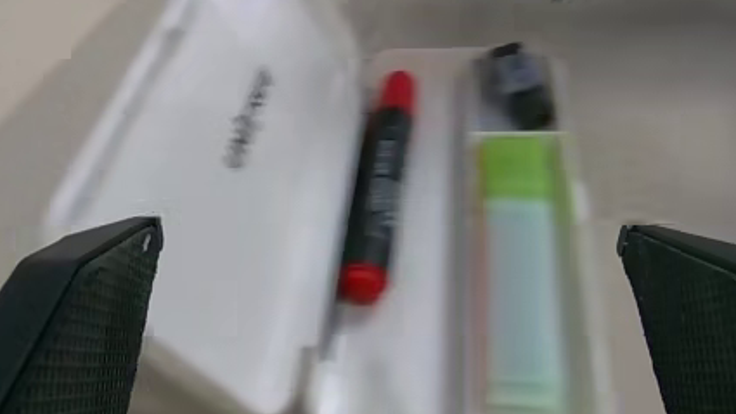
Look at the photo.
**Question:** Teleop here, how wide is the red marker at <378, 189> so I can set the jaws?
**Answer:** 1.7cm.

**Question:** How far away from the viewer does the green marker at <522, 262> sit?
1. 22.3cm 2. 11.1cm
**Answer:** 1

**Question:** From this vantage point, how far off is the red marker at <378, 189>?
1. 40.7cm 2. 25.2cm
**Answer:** 2

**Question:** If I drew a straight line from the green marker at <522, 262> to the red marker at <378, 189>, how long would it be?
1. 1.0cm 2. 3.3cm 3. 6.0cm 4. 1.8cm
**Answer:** 3

